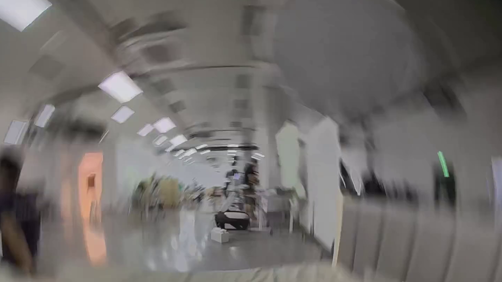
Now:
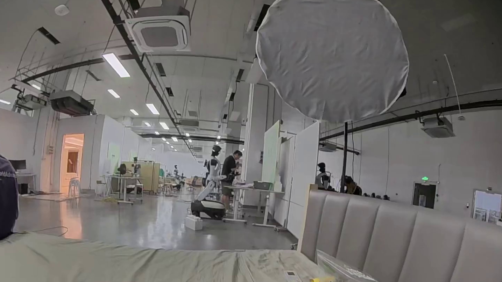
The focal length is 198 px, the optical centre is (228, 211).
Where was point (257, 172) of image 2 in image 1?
[276, 177]
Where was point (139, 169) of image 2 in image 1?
[158, 186]
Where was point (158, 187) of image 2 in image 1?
[179, 201]
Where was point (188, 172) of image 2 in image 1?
[207, 182]
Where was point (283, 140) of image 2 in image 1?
[301, 142]
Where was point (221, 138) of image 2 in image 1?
[236, 146]
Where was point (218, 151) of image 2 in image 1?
[236, 161]
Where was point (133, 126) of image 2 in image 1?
[147, 143]
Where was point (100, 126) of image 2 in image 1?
[114, 147]
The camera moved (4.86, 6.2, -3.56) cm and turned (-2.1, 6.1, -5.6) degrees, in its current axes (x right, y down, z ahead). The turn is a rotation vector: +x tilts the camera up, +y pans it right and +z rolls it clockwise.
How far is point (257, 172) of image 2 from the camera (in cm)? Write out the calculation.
Match in image 1: (276, 177)
Lens distortion: small
Without the rotation = (276, 177) rotated by (2.1, -6.1, 5.6) degrees = (258, 174)
Parallax in y = 174 - 172 = 2 px, too small to triangulate
Estimated depth ≈ 563.7 cm
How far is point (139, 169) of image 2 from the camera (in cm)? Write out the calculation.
Match in image 1: (158, 186)
Lens distortion: too large to triangulate
Estimated depth ≈ 638.4 cm
